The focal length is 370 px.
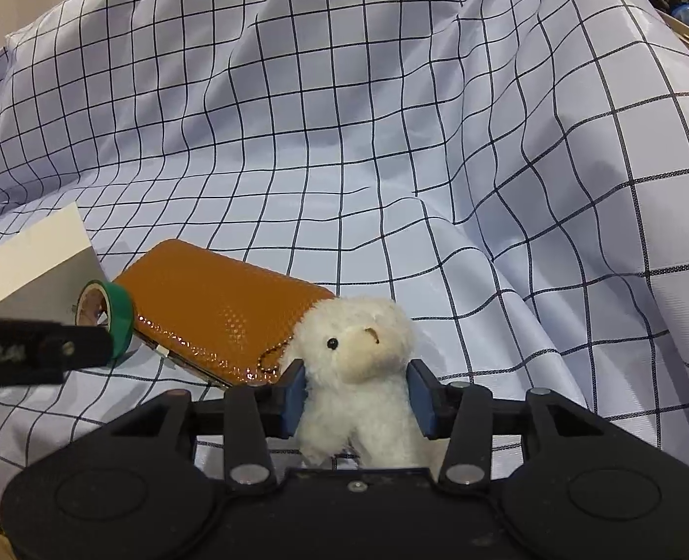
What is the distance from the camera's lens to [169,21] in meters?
0.290

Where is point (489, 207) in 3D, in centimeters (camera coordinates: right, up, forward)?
(10.0, 5.0, 23.8)

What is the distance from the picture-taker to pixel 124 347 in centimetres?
18.8

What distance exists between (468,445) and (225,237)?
262 millimetres

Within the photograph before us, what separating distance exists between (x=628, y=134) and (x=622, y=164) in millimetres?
16

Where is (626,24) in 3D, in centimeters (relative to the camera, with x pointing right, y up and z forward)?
(15.4, 14.2, 11.9)

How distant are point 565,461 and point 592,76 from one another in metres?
0.190

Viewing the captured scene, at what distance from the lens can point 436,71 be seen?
291mm

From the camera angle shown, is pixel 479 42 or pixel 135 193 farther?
pixel 135 193

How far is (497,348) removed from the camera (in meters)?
0.181

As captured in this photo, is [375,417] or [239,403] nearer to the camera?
[239,403]

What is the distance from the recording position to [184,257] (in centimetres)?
23.3

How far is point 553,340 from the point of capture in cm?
17.5

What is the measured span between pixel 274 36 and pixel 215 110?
99 mm

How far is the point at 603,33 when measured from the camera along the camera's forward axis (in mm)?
132

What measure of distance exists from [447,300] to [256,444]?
0.169 m

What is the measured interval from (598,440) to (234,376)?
153 millimetres

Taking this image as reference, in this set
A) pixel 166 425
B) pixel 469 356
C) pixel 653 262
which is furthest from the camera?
pixel 469 356

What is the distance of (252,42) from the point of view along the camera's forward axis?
294 mm

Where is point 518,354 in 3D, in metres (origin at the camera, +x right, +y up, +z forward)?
(0.087, -0.037, 0.167)

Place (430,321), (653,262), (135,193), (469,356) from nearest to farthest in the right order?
(653,262) < (469,356) < (430,321) < (135,193)

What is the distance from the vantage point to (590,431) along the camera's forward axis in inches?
2.51

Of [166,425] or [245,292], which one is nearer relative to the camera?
[166,425]
